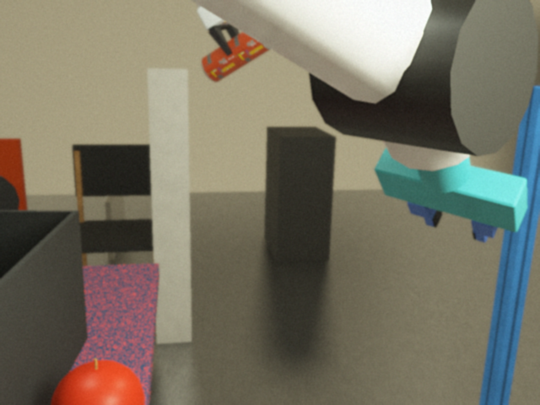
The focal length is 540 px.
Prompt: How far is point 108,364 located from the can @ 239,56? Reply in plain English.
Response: It's about 0.64 metres.

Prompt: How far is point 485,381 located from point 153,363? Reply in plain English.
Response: It's about 1.33 metres.

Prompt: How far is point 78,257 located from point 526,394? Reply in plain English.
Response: It's about 2.09 metres.

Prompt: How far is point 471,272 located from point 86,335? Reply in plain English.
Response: It's about 3.11 metres.

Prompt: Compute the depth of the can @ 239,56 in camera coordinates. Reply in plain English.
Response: Looks like 0.98 metres.

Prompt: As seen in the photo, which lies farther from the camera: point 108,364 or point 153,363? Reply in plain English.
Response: Point 153,363 sits farther back.

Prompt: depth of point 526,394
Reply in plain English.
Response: Its depth is about 2.15 metres.

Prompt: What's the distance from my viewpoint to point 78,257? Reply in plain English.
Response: Depth: 0.64 metres.

